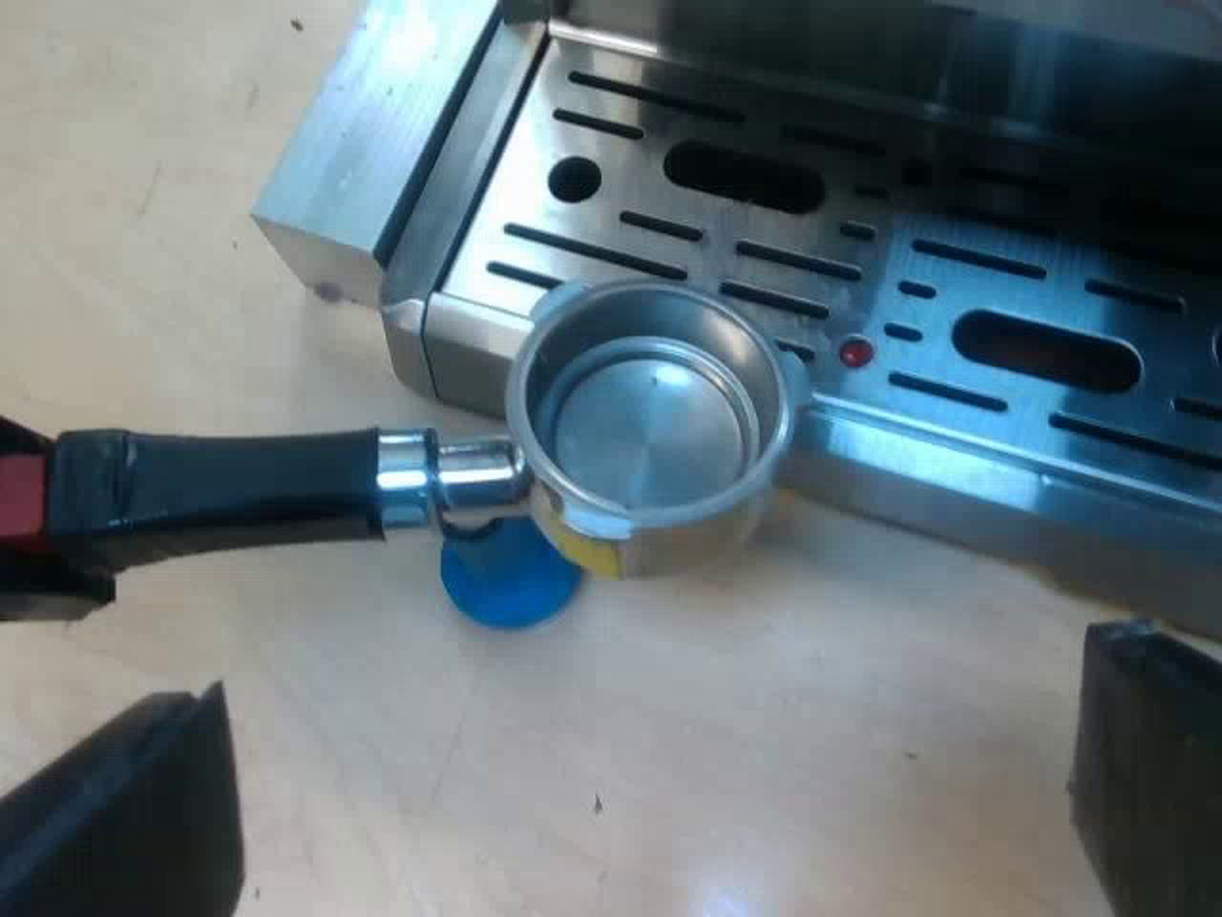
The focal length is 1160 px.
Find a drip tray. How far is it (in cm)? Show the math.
Position in the image: (995, 304)
Edge pixels: (815, 494), (927, 123)
Size in pixels = √((927 − 815)² + (494 − 123)²) = 388 px
Actual size ≈ 12.8 cm
Distance from the camera = focal length × actual size / size in pixels = 1160 × 12.8 / 388 = 38.3 cm
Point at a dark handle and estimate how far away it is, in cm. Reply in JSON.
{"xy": [134, 497], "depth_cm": 25.5}
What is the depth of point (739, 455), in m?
0.29
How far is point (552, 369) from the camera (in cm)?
29.1
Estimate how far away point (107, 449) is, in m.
0.26
